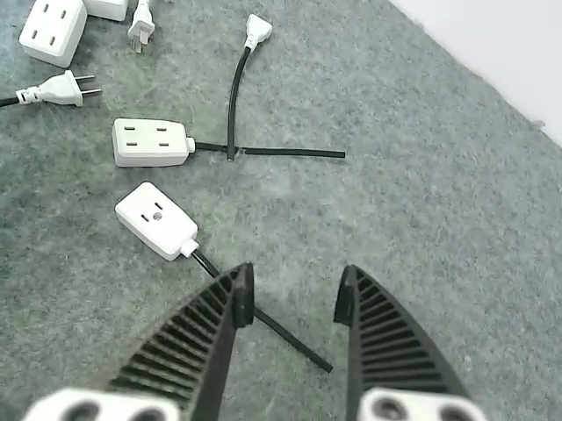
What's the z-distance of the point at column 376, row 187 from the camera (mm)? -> 362
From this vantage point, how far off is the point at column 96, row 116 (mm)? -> 290
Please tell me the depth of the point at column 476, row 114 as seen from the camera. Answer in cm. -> 45.9
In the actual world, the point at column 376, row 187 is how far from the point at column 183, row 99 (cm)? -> 18.4
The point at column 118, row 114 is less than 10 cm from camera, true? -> No.
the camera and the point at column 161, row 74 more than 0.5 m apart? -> No.
